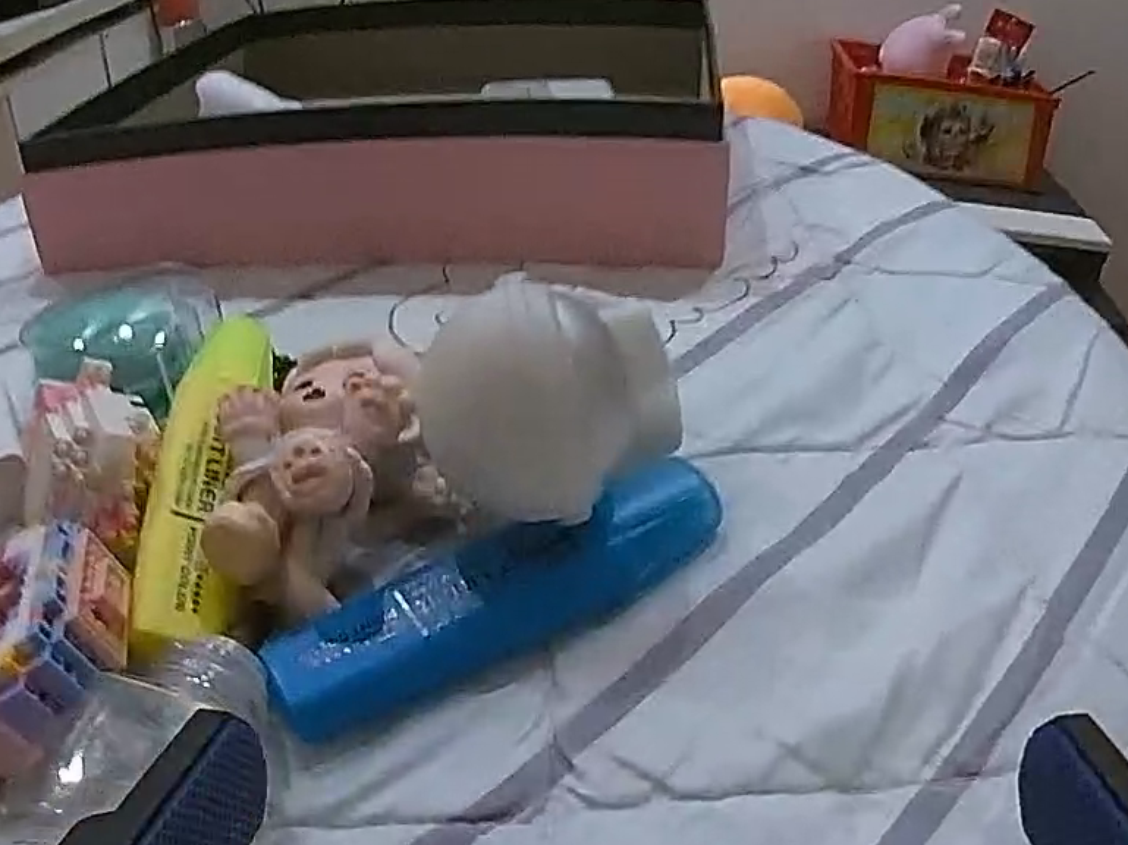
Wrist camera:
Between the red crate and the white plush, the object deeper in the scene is the red crate.
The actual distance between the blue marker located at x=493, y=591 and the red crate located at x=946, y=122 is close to 1.24 m.
